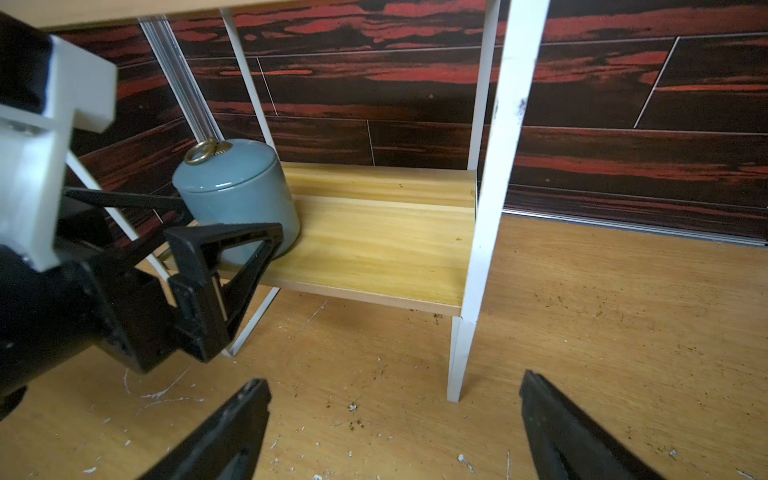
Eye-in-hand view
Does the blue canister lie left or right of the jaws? Left
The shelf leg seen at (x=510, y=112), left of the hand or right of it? Right
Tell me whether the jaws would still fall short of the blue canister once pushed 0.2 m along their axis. No
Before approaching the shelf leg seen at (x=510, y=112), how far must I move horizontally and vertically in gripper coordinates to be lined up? 0.049 m to the right, then 0.082 m up
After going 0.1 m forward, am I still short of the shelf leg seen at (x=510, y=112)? No
